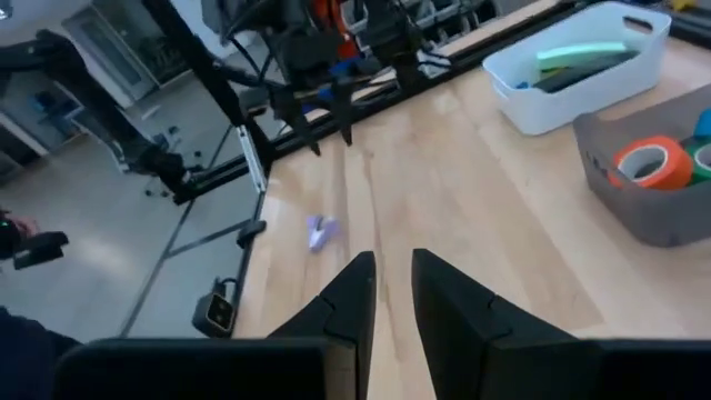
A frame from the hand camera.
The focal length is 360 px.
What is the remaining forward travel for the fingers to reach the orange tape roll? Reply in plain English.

Something like 25.0 centimeters.

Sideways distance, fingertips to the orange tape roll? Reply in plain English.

I'd say 28.3 centimeters to the right.

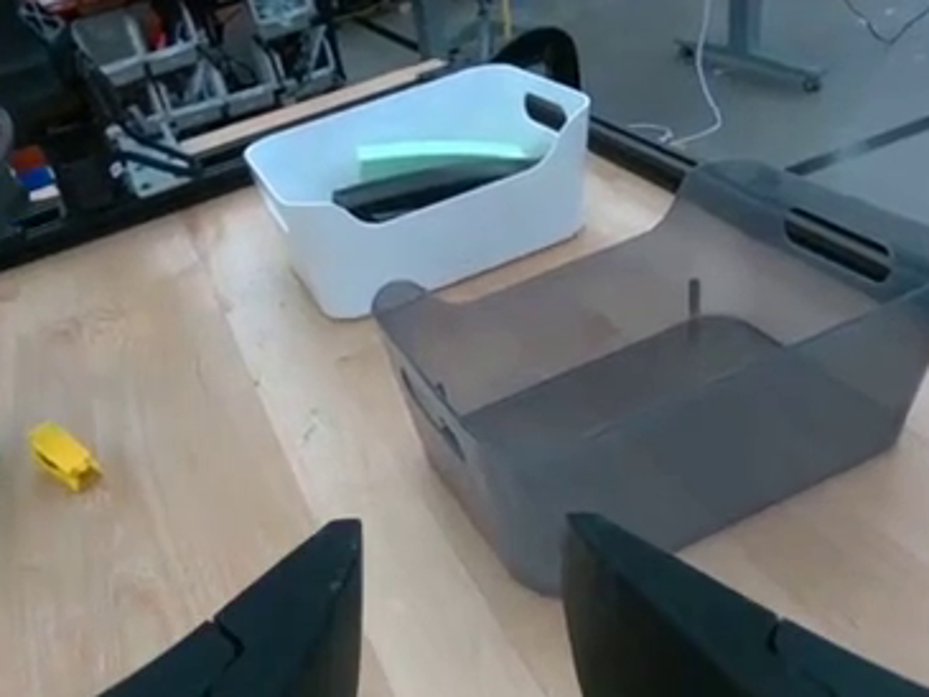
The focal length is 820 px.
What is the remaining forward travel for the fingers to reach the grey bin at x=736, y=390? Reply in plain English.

Something like 16.5 centimeters.

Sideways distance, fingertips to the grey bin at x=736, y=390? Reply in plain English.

I'd say 10.9 centimeters to the right.

